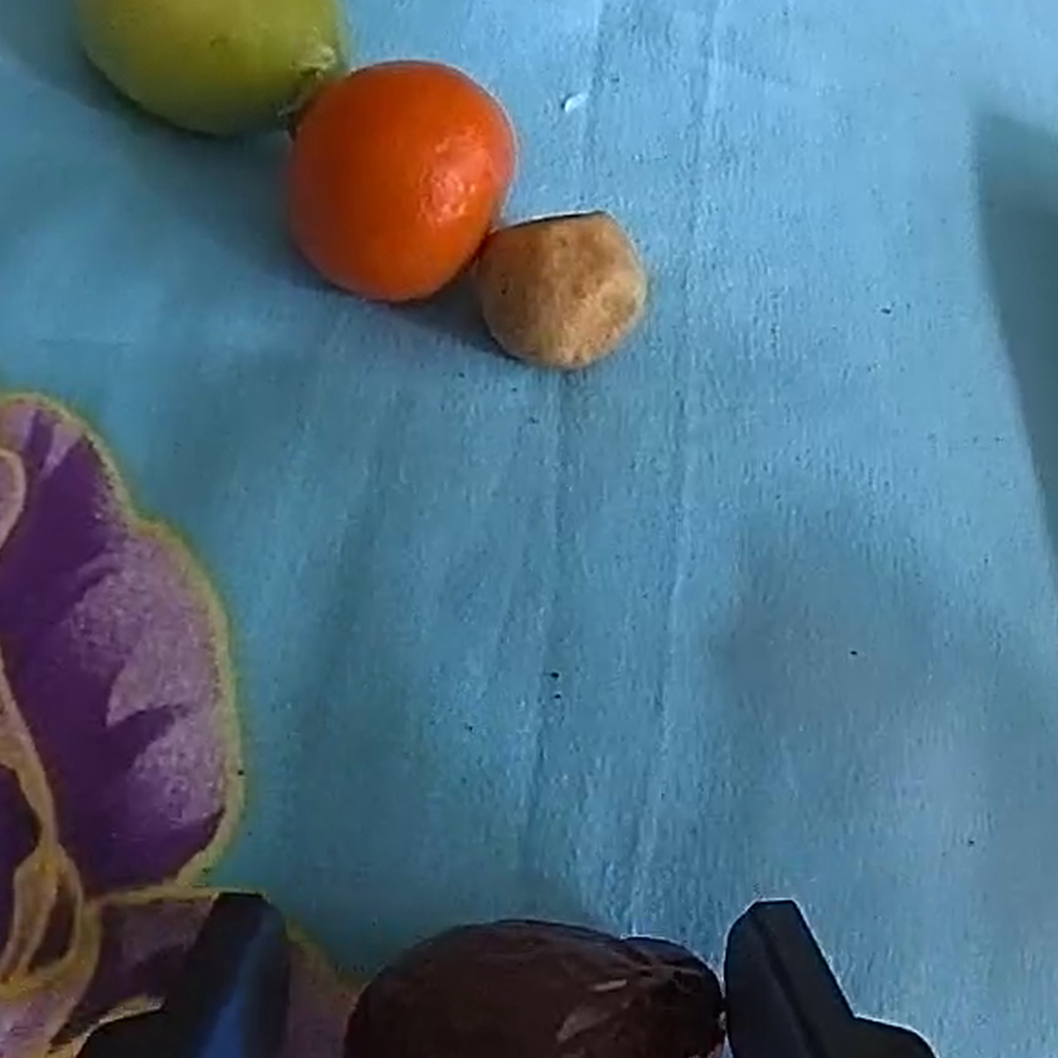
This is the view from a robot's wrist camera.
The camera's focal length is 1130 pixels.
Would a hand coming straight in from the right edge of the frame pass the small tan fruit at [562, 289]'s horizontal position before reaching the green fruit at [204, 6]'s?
Yes
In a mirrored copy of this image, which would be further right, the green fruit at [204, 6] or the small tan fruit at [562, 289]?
The green fruit
